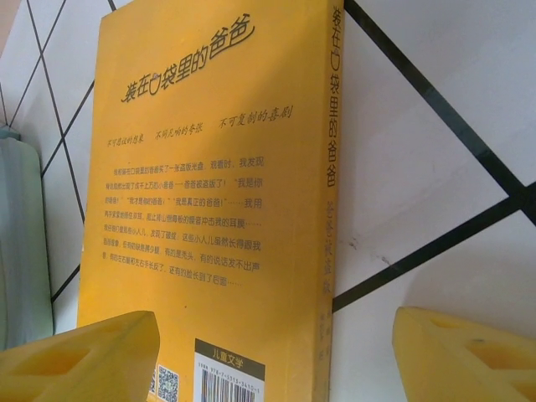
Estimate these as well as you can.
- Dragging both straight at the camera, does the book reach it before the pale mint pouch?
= yes
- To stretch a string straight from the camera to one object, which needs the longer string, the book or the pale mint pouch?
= the pale mint pouch
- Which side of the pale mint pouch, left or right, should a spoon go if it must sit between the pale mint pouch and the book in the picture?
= right
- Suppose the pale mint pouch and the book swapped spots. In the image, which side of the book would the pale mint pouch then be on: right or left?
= right
